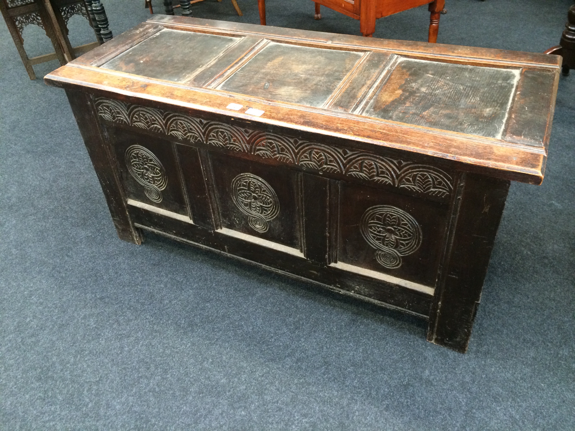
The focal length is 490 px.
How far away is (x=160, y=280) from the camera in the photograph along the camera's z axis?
74.9 inches

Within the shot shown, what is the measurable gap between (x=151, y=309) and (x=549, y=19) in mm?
3468

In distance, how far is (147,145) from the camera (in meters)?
1.70

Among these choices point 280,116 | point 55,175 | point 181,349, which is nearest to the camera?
point 280,116

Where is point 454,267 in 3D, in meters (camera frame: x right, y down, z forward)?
(0.47, 0.15, 1.38)

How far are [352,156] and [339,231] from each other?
0.29m

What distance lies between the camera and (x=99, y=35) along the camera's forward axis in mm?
2697

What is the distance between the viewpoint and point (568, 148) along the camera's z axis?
2410 millimetres

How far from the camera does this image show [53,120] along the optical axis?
9.67 ft

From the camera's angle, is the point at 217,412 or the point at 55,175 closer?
the point at 217,412

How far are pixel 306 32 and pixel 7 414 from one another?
1631 millimetres

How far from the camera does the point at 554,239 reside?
1952 millimetres

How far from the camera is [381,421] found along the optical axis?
142 centimetres

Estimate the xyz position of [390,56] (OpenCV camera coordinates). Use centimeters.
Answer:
(34, -53, 164)

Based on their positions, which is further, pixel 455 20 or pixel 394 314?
pixel 455 20

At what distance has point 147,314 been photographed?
69.9 inches

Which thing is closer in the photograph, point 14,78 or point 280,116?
point 280,116

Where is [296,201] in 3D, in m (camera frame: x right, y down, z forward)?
(0.03, -0.04, 1.54)

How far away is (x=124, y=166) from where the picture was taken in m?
1.83

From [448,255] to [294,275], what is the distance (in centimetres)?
57

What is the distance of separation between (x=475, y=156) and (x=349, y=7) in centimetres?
165

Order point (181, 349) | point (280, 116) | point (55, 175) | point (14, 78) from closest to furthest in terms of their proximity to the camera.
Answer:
point (280, 116), point (181, 349), point (55, 175), point (14, 78)

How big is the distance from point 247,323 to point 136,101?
824 millimetres
